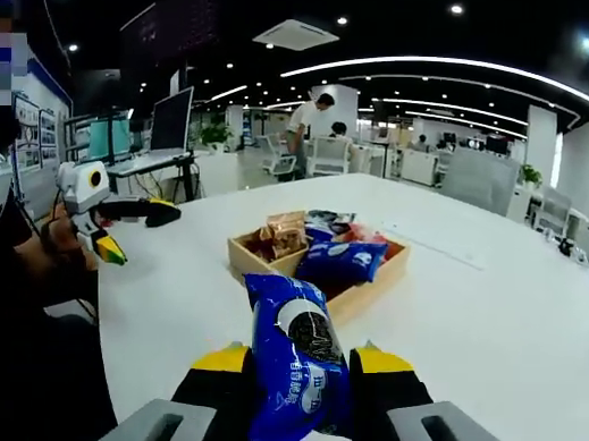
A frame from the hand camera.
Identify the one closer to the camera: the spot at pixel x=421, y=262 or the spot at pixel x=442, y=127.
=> The spot at pixel x=421, y=262
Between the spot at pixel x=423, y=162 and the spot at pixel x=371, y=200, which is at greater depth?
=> The spot at pixel x=423, y=162
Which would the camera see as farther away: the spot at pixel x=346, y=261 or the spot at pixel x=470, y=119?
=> The spot at pixel x=470, y=119
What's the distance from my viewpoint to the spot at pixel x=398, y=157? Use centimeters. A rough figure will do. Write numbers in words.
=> Five hundred one centimetres
